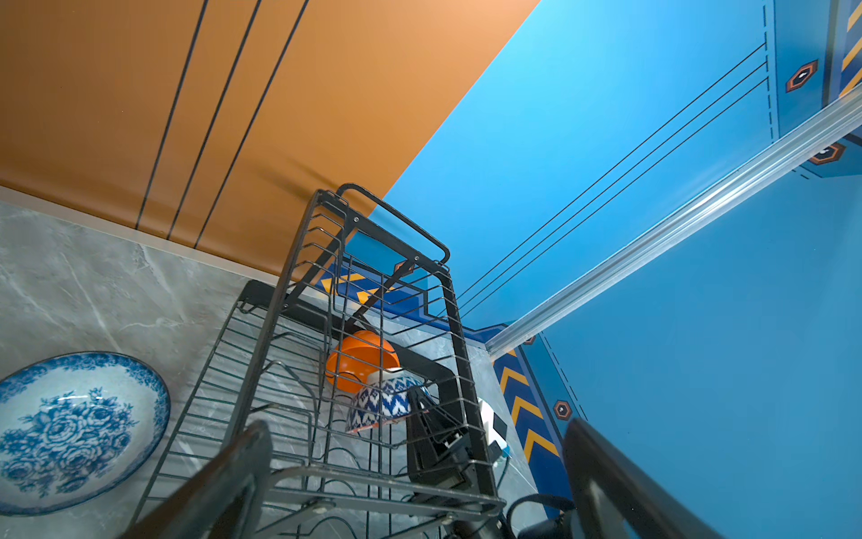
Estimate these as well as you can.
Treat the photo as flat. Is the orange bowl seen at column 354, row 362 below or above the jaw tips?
In the photo, the orange bowl seen at column 354, row 362 is above the jaw tips.
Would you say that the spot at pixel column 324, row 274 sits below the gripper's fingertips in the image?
No.
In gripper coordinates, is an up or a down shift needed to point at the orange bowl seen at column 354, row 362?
To aim directly at the orange bowl seen at column 354, row 362, the end effector must shift, in its own frame, down.
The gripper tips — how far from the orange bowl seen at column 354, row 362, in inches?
About 14.6 inches.
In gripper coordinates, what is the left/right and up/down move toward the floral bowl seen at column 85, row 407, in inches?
Move the gripper 12.4 inches to the left and 6.0 inches down.
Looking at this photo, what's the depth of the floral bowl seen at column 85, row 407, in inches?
Looks like 11.2 inches.
